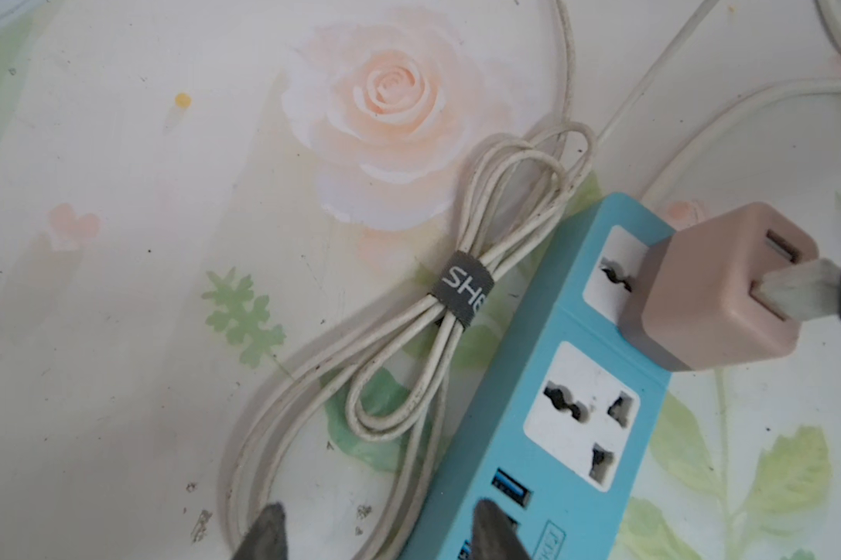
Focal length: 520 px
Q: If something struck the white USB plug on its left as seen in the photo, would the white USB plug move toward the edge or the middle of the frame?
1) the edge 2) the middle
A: 1
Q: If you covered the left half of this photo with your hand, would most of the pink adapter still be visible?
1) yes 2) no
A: 1
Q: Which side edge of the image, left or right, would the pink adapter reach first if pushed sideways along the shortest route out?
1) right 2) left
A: 1
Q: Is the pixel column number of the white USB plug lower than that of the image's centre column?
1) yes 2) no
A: 2
